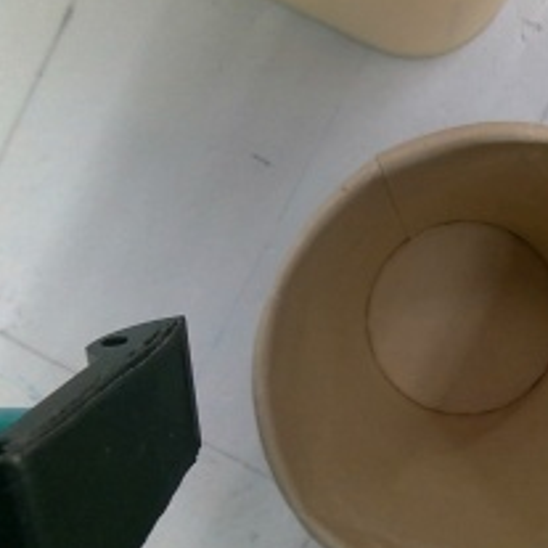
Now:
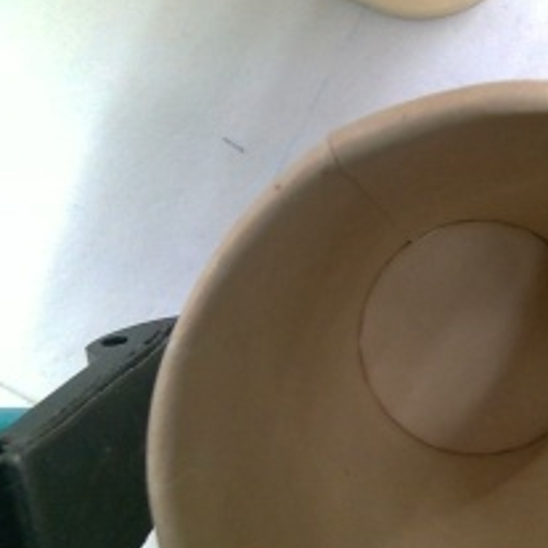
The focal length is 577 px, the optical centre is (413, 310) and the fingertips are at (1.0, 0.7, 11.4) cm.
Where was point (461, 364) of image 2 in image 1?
[451, 339]
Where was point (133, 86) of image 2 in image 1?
[176, 111]
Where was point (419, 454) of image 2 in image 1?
[418, 414]
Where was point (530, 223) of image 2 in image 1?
[505, 222]
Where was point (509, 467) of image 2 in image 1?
[491, 422]
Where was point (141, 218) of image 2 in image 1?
[180, 221]
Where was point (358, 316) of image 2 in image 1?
[366, 300]
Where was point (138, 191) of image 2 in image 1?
[179, 198]
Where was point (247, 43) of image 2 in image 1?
[273, 77]
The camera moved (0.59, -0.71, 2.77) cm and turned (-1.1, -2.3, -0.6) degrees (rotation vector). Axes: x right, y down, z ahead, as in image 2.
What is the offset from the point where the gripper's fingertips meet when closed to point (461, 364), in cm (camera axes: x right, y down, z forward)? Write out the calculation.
Match in image 1: (451, 339)
Lens distortion: small
With the camera's turn undone = (451, 339) rotated by (1.1, 2.3, 0.6) degrees = (474, 329)
Disparity in y = 329 - 364 = -35 px
Pixels from centre = 329 - 310 = 19 px
Depth = (focal length · move down - pixels from centre · move ahead) / disparity = (577 · (-0.71) - 19 · 2.77) / (-35) = (-409.67 - 52.63) / (-35) = -462.3 / (-35) = 13.2 cm
Right of the camera = (x - centre x) · depth / focal length = (461 - 413) · 13.2 / 577 = 1.1 cm
Down from the camera = (y - centre y) · depth / focal length = (364 - 310) · 13.2 / 577 = 1.2 cm
From the fingertips = (right, down, depth) - fingertips = (1.1, 1.2, 13.2) - (1.0, 0.7, 11.4) = (0.1, 0.5, 1.8) cm
Between the fingers? no
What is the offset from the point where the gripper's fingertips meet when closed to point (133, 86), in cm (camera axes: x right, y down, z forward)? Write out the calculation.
Match in image 1: (176, 111)
Lens distortion: small
With the camera's turn undone = (176, 111) rotated by (1.1, 2.3, 0.6) degrees = (203, 99)
Disparity in x = 203 - 133 = 70 px
Pixels from centre = 203 - 413 = -210 px
Depth = (focal length · move right - pixels from centre · move ahead) / disparity = (577 · 0.59 - (-210) · 2.77) / 70 = (340.43 - (-581.7)) / 70 = 922.13 / 70 = 13.2 cm
Right of the camera = (x - centre x) · depth / focal length = (133 - 413) · 13.2 / 577 = -6.4 cm
Down from the camera = (y - centre y) · depth / focal length = (86 - 310) · 13.2 / 577 = -5.1 cm
From the fingertips = (right, down, depth) - fingertips = (-6.4, -5.1, 13.2) - (1.0, 0.7, 11.4) = (-7.4, -5.8, 1.8) cm
Between the fingers? no
